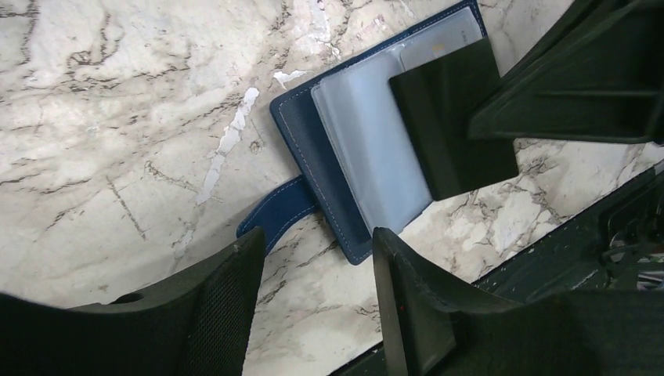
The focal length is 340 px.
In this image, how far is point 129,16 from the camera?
0.470 feet

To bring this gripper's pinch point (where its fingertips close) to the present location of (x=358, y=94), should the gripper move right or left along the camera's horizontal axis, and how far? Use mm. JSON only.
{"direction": "right", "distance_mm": 19}

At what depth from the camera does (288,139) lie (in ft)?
0.551

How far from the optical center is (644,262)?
356 mm

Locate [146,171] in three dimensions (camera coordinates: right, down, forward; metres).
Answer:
(-0.086, -0.010, 0.153)

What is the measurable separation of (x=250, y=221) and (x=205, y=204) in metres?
0.023

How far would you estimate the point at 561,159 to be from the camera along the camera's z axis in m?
0.287

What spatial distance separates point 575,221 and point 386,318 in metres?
0.279

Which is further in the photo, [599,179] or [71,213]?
[599,179]

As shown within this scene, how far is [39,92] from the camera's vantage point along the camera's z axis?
0.134 m

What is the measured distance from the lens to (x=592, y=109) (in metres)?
0.166

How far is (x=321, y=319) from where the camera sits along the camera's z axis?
20.3cm

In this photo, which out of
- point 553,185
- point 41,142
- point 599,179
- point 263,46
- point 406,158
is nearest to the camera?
point 41,142

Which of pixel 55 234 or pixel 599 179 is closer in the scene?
pixel 55 234

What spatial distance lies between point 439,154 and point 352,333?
0.123 meters

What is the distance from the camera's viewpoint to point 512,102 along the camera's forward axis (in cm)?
17.2

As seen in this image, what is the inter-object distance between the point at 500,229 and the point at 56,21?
29.0 cm

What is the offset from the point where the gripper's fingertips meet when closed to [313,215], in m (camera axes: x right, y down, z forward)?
(-0.005, -0.006, 0.043)

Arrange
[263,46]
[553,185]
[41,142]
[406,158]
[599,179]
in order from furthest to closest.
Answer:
[599,179] → [553,185] → [406,158] → [263,46] → [41,142]

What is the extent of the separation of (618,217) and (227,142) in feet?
1.210

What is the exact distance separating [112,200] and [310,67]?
115 mm

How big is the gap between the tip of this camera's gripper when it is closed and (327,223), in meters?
0.047

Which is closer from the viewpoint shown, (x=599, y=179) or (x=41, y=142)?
(x=41, y=142)

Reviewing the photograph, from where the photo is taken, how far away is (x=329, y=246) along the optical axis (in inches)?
7.85

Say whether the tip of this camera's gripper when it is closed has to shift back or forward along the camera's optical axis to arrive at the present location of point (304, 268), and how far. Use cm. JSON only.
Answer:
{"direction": "forward", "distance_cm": 4.5}

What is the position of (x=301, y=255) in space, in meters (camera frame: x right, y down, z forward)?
(-0.019, 0.036, 0.192)

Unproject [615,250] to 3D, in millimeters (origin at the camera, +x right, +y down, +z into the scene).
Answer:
(272, 56, 326)
